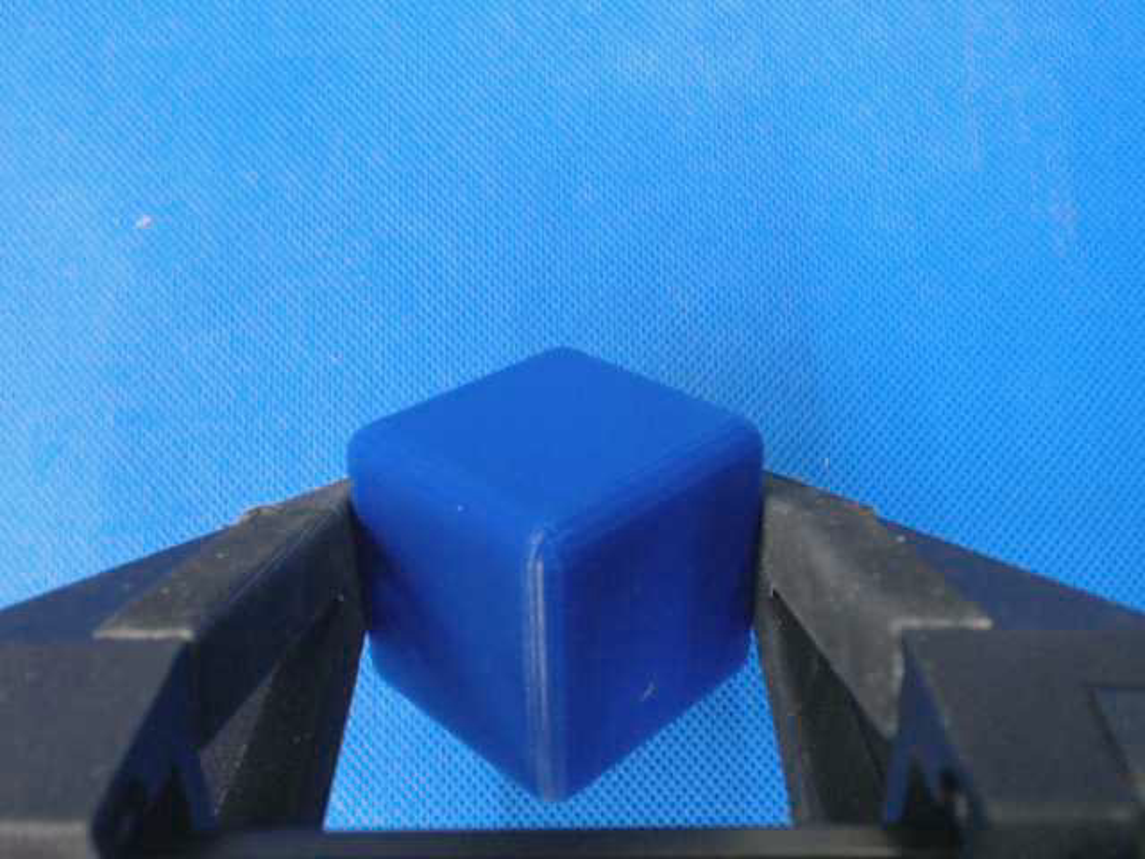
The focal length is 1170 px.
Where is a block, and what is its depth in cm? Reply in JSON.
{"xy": [559, 510], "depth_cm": 12.6}
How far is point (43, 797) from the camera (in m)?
0.077
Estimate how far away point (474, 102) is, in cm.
21.4
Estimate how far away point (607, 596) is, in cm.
13.1
